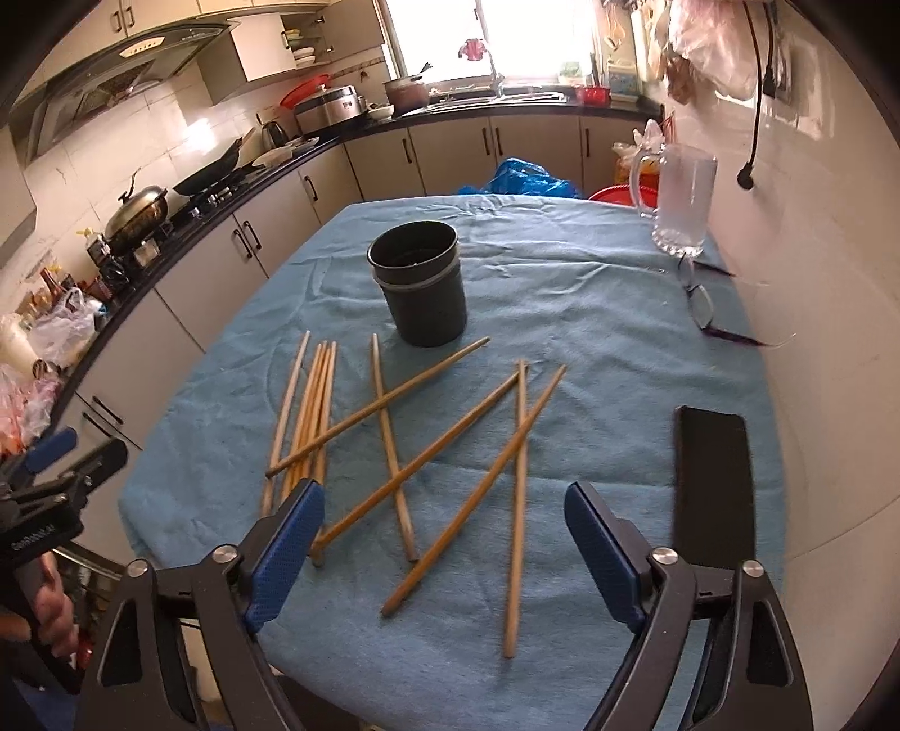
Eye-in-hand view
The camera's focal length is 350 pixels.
Question: Measuring x from the photo's centre, increasing to the left, is the black phone's horizontal error positive or negative?
Answer: negative

Question: Which side of the frame, left or right, is free of the black phone?
Answer: left

